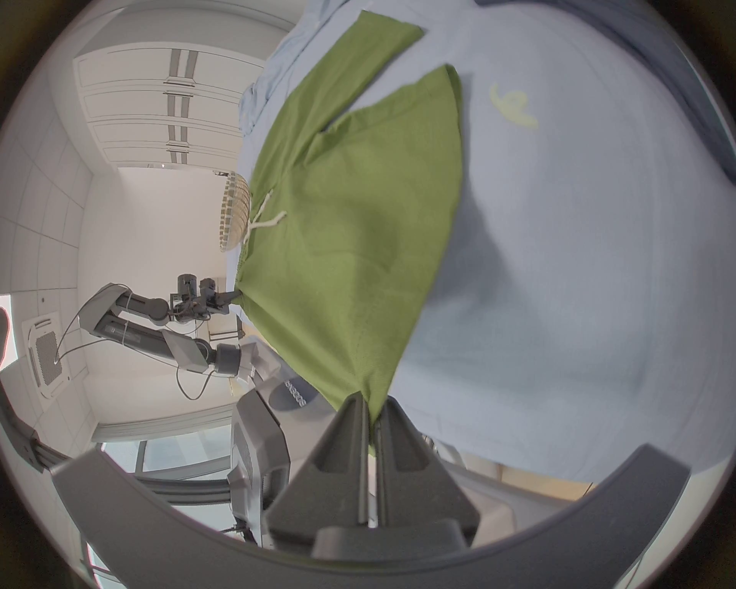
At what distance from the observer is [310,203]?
0.205 meters

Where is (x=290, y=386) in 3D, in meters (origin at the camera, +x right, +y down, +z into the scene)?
(-0.118, 0.140, 0.274)

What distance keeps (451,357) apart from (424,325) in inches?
1.07

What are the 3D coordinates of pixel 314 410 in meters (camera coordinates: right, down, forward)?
(-0.068, 0.148, 0.227)

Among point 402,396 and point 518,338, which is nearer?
point 518,338

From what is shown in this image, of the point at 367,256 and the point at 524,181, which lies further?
the point at 367,256

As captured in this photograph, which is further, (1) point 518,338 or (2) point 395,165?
(2) point 395,165

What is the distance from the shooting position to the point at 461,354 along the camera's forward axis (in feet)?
0.364

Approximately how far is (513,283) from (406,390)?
0.105 m

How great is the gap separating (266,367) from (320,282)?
0.314 metres

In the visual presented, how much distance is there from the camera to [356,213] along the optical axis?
0.511ft

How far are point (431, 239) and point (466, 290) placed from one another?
0.037m

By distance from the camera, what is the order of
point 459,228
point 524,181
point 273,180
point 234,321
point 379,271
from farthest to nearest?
point 234,321 → point 273,180 → point 379,271 → point 459,228 → point 524,181

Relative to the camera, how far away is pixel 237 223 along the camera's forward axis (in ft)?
1.705

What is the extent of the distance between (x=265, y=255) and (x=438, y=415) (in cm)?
32.5

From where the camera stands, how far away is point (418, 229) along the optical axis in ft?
0.403

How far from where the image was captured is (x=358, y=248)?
0.146m

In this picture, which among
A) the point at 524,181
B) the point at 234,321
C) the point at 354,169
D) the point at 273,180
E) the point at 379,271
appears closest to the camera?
the point at 524,181

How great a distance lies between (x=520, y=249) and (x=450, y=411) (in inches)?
4.27

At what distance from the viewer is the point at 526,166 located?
2.98 inches

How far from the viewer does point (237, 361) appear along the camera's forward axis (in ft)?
1.437

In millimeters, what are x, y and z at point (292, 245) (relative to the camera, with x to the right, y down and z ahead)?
(-93, -60, 233)

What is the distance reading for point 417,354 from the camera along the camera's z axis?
0.434 ft
